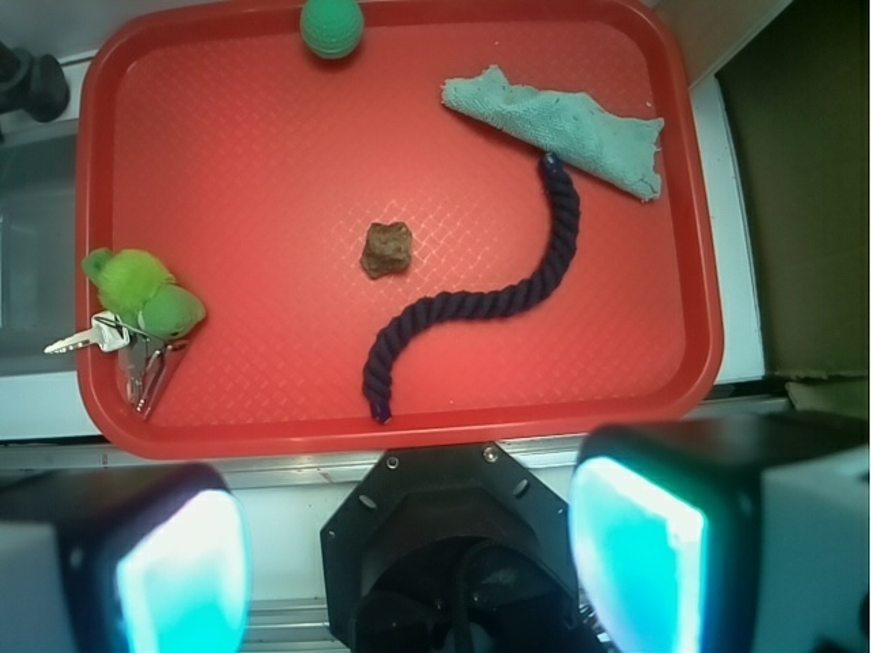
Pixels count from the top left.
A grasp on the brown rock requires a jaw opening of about 3.1 centimetres.
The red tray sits 28.8 centimetres from the camera.
